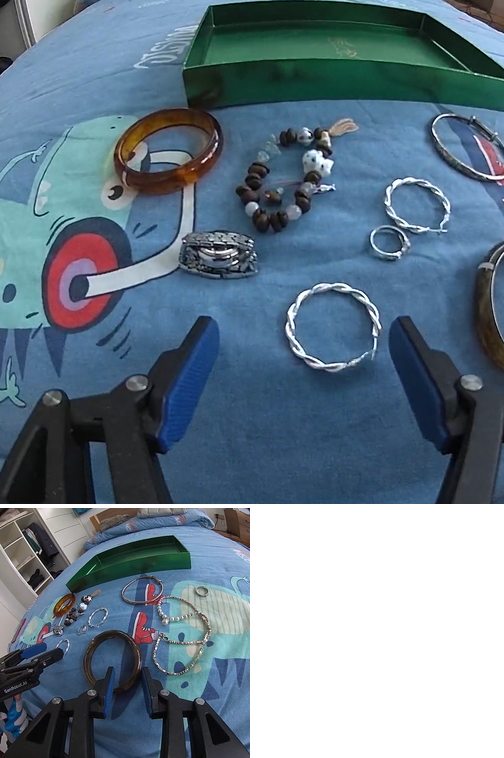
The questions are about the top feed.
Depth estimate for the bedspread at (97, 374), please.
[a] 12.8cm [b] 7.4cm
[a]

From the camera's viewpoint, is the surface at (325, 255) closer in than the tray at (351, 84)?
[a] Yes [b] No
[a]

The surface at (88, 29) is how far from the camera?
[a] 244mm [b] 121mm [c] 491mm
[c]

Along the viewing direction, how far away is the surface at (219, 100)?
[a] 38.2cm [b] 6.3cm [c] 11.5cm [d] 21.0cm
[d]

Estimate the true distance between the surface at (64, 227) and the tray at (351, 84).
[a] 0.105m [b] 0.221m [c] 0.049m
[b]

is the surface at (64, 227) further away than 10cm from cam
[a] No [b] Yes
[b]

